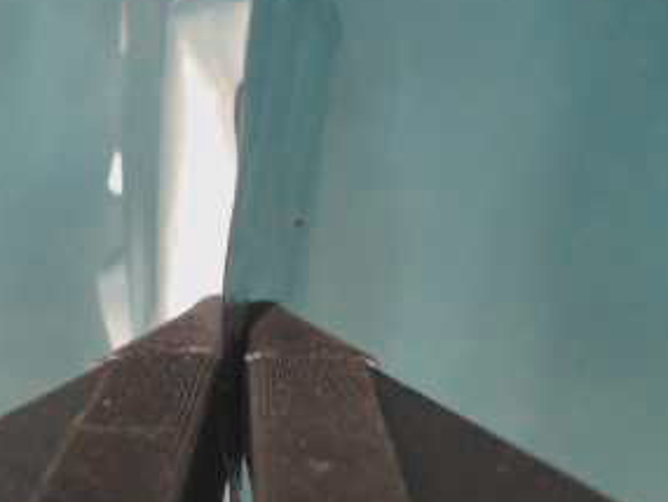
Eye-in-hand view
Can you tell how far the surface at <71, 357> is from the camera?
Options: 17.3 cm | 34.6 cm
34.6 cm
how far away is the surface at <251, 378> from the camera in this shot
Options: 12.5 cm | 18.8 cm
12.5 cm
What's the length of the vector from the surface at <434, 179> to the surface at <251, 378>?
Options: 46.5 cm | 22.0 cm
22.0 cm
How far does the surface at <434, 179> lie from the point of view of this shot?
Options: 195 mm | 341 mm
341 mm
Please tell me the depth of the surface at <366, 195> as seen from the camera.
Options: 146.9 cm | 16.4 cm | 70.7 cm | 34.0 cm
34.0 cm
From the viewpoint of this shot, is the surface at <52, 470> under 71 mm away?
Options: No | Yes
No
